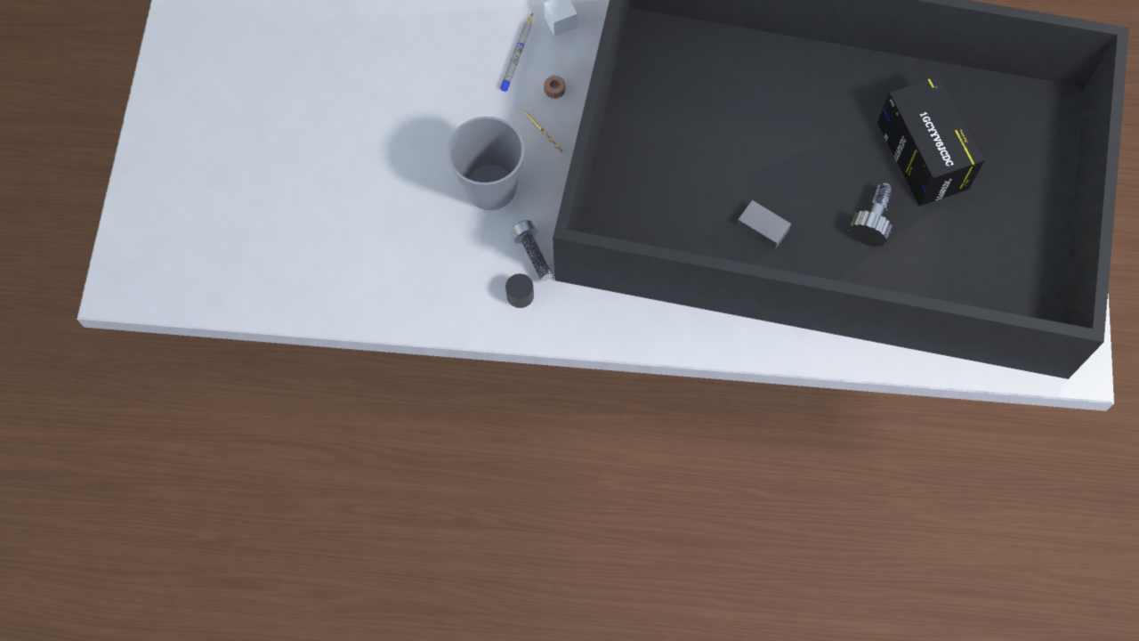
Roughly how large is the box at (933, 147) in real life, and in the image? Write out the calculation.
Physical size ≈ 13.9 cm
Edge pixels: (903, 87), (956, 192)
Size in the image = sqrt((956 - 903)^2 + (192 - 87)^2) = 118 px
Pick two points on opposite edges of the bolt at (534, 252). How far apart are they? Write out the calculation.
Physical size ≈ 7.6 cm
Edge pixels: (519, 222), (547, 279)
Size in the image = sqrt((547 - 519)^2 + (279 - 222)^2) = 64 px
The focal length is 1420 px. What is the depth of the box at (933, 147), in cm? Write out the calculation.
Depth = focal length * physical size / size in the image = 1420 * 13.9 / 118 = 167.3 cm
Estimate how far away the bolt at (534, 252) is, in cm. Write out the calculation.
Depth = focal length * physical size / size in the image = 1420 * 7.6 / 64 = 168.6 cm
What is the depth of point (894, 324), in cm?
158.6
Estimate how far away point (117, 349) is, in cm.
252.4
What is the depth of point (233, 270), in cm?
168.6
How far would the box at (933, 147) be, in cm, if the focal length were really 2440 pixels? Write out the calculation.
Depth = focal length * physical size / size in the image = 2440 * 13.9 / 118 = 287.4 cm
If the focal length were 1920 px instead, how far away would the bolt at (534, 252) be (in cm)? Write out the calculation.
Depth = focal length * physical size / size in the image = 1920 * 7.6 / 64 = 228.0 cm
